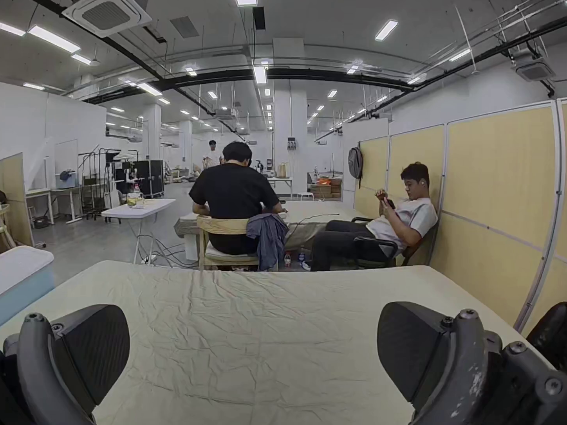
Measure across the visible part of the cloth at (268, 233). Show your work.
True size ≈ 33.0 cm
Opposite edges: (261, 213), (278, 262)
Apparent size = sqrt((278 - 261)^2 + (262 - 213)^2) = 52 px
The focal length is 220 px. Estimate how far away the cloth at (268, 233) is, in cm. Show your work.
Depth = focal length * true size / apparent size = 220 * 33.0 / 52 = 139.6 cm
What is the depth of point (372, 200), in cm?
258.3
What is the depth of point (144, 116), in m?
7.059
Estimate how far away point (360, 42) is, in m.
5.715
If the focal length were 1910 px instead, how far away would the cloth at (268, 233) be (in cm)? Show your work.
Depth = focal length * true size / apparent size = 1910 * 33.0 / 52 = 1212.1 cm
